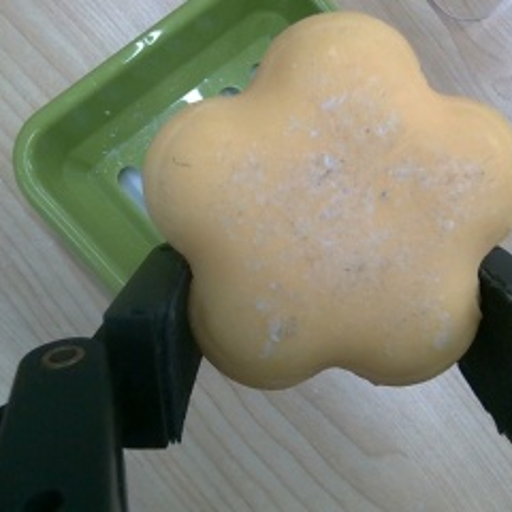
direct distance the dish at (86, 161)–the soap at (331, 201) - 12.1 centimetres
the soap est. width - 6.3 centimetres
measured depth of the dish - 16.2 centimetres
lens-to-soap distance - 7.4 centimetres
